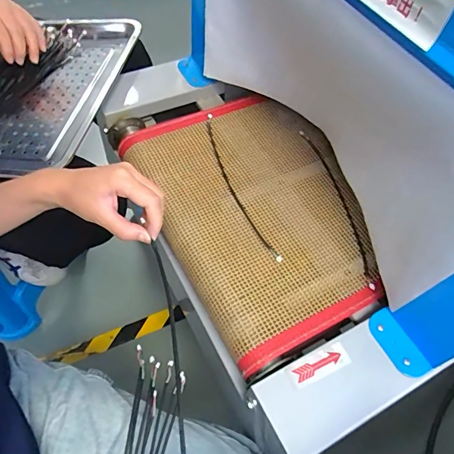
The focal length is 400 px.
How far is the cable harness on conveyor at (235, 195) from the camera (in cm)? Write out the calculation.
Edge pixels: (206, 119), (276, 261)
Real size ≈ 22.9 cm
Size in the image = √((276 − 206)² + (261 − 119)²) = 158 px
Depth = focal length × real size / size in the image = 400 × 22.9 / 158 = 58.0 cm
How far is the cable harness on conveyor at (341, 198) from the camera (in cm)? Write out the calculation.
Edge pixels: (304, 132), (375, 289)
Real size ≈ 24.6 cm
Size in the image = √((375 − 304)² + (289 − 132)²) = 172 px
Depth = focal length × real size / size in the image = 400 × 24.6 / 172 = 57.2 cm
